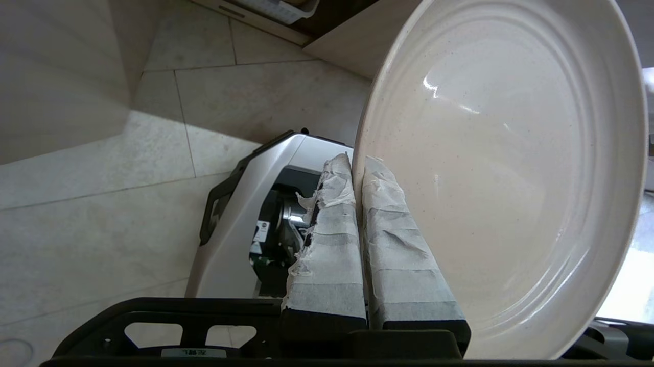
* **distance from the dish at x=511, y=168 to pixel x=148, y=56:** 1.01 m
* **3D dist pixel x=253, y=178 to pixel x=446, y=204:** 0.74 m
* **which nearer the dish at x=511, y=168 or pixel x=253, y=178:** the dish at x=511, y=168
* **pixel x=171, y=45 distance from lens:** 0.95 m
